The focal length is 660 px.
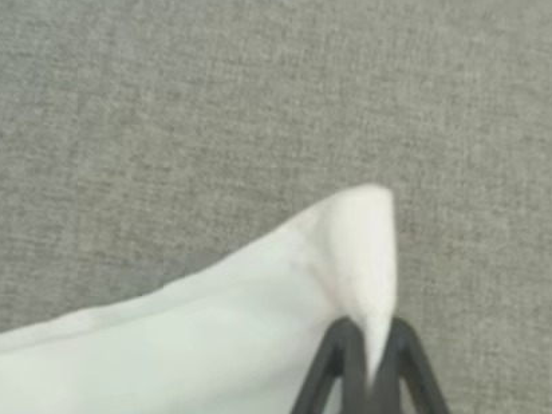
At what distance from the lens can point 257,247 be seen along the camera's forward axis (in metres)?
0.122

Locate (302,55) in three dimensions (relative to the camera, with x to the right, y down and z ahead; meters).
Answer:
(0.006, -0.031, 0.141)

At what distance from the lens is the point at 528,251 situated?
0.121 m

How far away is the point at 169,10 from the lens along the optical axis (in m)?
0.147

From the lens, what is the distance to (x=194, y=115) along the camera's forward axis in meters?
0.134

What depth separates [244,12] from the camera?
147mm

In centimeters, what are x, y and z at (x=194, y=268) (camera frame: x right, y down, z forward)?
(-1.4, 1.1, 12.1)

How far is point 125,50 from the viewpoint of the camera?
142mm

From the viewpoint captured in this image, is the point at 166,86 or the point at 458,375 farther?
the point at 166,86

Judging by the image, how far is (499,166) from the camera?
0.129m

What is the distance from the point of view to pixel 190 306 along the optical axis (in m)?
0.118

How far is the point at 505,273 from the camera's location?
0.119 metres

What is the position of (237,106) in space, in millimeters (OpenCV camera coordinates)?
(-7, -19, 135)

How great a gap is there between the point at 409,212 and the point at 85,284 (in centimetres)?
6.0

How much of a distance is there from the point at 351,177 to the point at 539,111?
1.74 inches

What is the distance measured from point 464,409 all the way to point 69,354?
0.069m

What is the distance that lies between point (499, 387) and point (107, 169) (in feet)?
0.270

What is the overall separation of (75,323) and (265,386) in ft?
0.114

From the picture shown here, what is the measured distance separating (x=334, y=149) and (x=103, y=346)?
0.183ft
